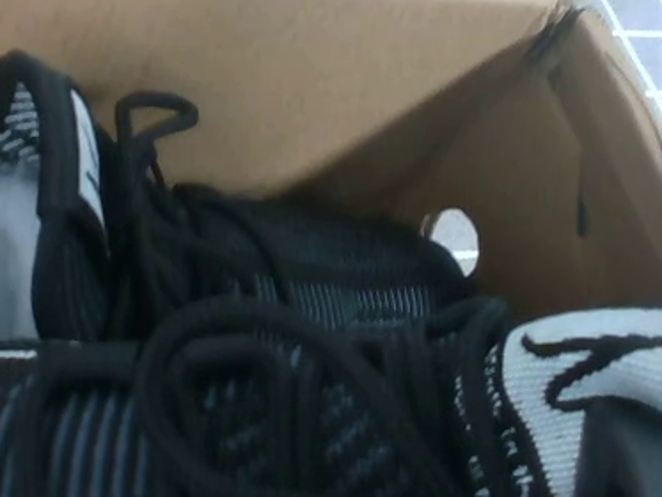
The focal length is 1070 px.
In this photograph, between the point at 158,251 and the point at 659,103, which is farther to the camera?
the point at 659,103

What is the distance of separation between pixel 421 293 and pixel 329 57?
0.07 m

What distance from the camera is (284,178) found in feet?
1.12

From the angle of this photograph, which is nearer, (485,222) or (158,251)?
(158,251)

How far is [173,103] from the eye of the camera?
0.884ft

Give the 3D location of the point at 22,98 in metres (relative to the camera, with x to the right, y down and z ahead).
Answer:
(-0.065, -0.032, 0.222)

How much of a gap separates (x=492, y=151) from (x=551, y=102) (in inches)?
1.13

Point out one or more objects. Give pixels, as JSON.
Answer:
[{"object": "tangled black laces", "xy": [291, 419]}]

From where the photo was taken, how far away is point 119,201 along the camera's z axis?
0.753 ft

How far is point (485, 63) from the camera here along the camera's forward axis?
0.33 meters

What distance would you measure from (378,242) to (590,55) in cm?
8.1

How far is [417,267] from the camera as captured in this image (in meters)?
0.32

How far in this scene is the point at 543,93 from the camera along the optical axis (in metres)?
0.33

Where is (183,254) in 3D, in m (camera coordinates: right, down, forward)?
(-0.034, 0.001, 0.248)

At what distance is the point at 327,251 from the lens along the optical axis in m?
0.30

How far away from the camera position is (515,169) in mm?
345

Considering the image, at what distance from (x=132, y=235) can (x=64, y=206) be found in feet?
0.12
